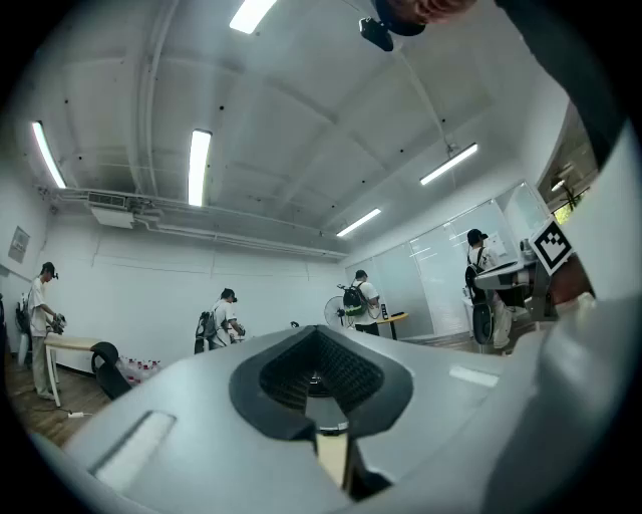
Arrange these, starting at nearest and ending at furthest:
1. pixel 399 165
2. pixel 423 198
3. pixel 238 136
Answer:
pixel 238 136
pixel 399 165
pixel 423 198

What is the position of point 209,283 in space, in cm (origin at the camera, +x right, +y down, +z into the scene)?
(-220.6, 58.7, 264.2)

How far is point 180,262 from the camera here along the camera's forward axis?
7.875 ft

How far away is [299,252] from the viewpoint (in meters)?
3.963

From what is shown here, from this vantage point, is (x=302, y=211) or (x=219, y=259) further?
(x=302, y=211)

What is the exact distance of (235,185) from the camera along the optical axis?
9.042ft

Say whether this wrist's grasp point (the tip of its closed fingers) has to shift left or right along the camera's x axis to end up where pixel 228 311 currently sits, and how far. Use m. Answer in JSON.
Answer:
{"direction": "left", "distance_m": 1.234}

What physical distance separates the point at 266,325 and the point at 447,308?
411.9cm

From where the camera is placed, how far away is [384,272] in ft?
13.162

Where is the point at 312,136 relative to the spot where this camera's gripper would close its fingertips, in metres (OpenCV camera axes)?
(-0.110, -2.112, 2.113)

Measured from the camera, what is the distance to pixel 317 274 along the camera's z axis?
4.538m

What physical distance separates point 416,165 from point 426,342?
4065mm

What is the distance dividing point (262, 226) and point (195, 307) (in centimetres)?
247.1

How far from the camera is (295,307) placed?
3.659 metres

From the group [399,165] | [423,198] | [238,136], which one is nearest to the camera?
[238,136]

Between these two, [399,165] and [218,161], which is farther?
[399,165]

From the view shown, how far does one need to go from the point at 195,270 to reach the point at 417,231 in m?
5.167

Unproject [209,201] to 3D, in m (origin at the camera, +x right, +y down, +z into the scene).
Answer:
(-2.477, -1.214, 2.890)

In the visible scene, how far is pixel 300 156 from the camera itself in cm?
256.0

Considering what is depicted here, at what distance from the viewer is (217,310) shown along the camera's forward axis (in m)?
1.731

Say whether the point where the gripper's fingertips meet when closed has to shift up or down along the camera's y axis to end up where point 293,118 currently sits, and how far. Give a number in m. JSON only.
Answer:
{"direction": "up", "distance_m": 2.189}

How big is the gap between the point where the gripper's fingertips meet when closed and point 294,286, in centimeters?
391.0

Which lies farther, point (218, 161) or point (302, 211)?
point (302, 211)

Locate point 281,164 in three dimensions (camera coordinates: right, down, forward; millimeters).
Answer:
(-717, -1759, 2633)

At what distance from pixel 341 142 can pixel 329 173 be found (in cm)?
74.2

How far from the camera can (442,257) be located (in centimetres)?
292.6

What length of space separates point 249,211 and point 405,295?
14.968 feet
